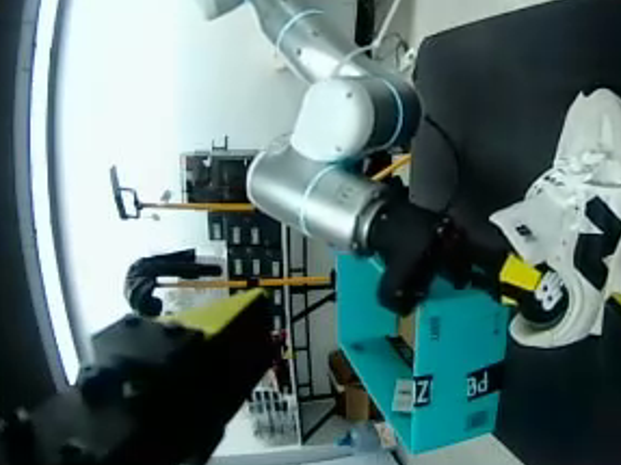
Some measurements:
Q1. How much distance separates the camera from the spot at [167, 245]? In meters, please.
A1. 3.305

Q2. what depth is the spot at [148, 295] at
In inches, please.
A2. 104.9

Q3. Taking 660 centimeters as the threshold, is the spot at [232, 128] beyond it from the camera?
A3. Nope

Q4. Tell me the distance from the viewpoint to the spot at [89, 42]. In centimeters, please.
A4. 281.0

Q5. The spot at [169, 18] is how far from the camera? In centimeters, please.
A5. 289.7

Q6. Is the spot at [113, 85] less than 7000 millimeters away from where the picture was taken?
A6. Yep

